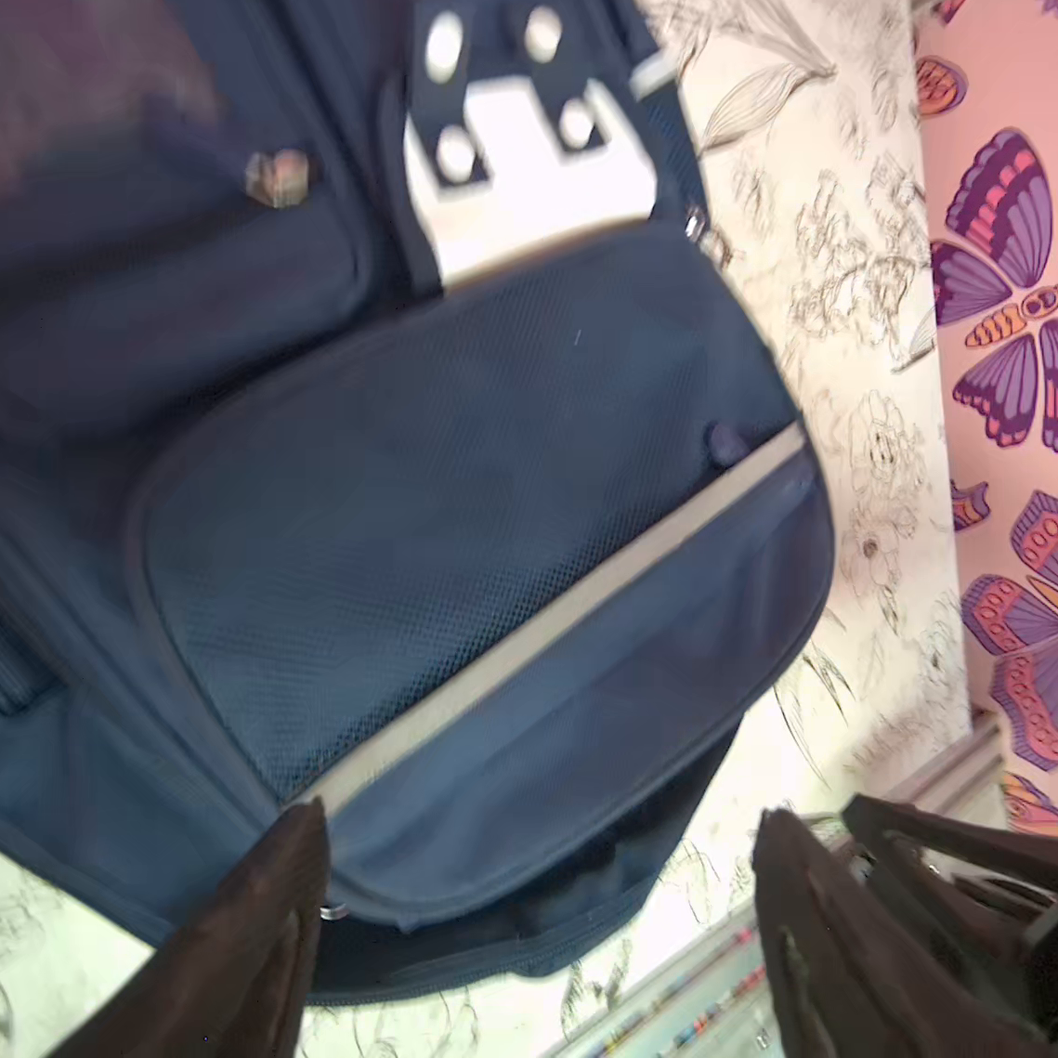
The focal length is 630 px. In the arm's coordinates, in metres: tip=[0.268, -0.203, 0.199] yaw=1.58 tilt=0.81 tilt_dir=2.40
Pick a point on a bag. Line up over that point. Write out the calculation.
Bag: pixel (223, 266)
Spot straight below the gripper: (315, 708)
Error right in the picture ~ -0.027 m
Error up in the picture ~ 0.119 m
Picture right, in the arm's axes = (cos(yaw), sin(yaw)) = (cos(1.58), sin(1.58)) = (-0.009, 1.000)
Picture up, in the arm's axes = (-sin(yaw), cos(yaw)) = (-1.000, -0.009)
Move = error right * picture right + error up * picture up = -0.027 * (-0.009, 1.000) + 0.119 * (-1.000, -0.009) = (-0.119, -0.028) m
Goal = tip + move = (0.268, -0.203) + (-0.119, -0.028) = (0.149, -0.231) m
Distance to move = sqrt((-0.119)**2 + (-0.028)**2) = 0.122 m
Lined up already (within 0.02 m)? 0.122 >= 0.02, so no
